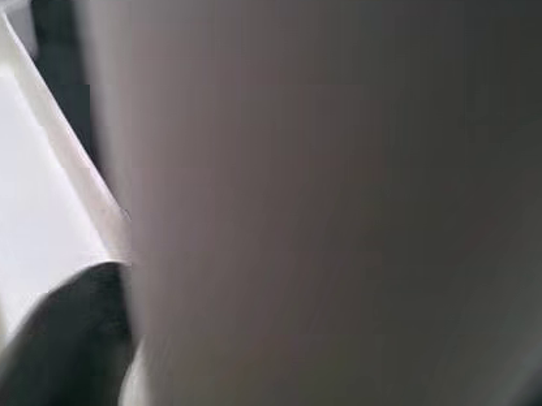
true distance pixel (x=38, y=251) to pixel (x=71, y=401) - 0.12 metres
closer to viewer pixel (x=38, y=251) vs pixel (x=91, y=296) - Pixel (x=91, y=296)
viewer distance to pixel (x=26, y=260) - 0.16 metres
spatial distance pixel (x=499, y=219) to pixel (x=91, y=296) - 0.05 metres
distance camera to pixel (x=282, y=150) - 0.05 metres
